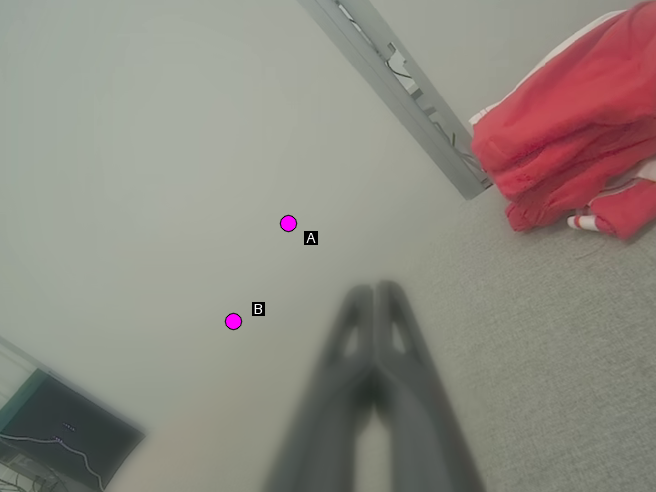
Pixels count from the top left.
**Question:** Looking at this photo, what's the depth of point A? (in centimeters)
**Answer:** Looks like 78.8 cm.

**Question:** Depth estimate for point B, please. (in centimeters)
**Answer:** I'd say 91.3 cm.

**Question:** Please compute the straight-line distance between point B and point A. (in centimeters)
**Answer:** It's about 25.7 cm.

